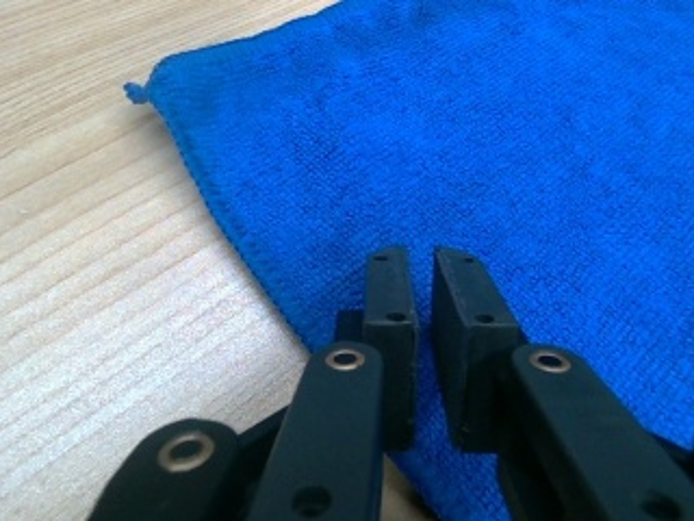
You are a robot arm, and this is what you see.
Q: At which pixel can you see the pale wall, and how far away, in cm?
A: There isn't a pale wall in this view.
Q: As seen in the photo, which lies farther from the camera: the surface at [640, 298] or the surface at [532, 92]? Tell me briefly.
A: The more distant is the surface at [532, 92].
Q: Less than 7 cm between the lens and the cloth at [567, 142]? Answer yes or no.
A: no
